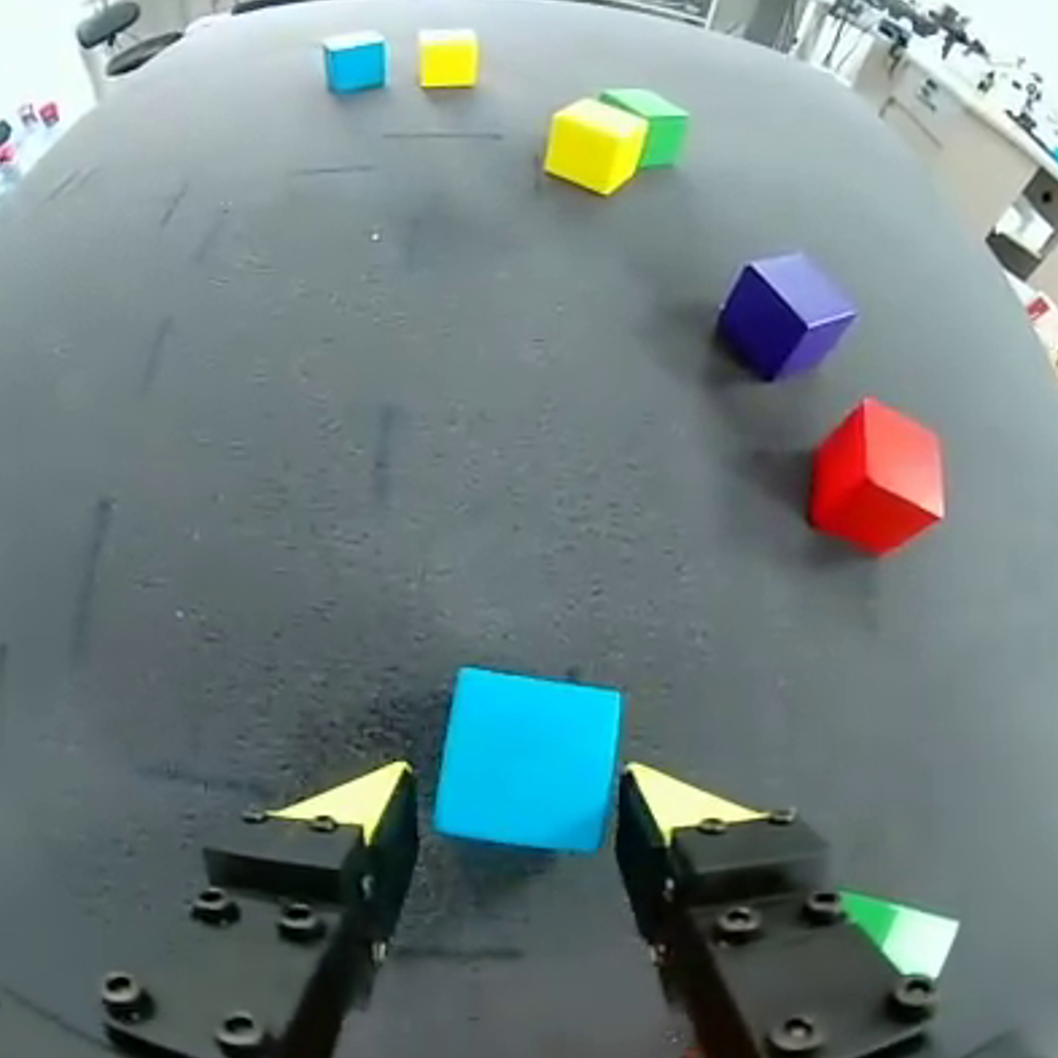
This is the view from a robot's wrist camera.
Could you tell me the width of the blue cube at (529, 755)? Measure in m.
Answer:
around 0.030 m
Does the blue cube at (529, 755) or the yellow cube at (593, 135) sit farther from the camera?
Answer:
the yellow cube
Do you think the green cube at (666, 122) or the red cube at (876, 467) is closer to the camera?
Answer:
the red cube
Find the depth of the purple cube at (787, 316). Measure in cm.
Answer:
around 15.0 cm
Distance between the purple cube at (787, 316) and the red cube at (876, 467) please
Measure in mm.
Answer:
around 56 mm
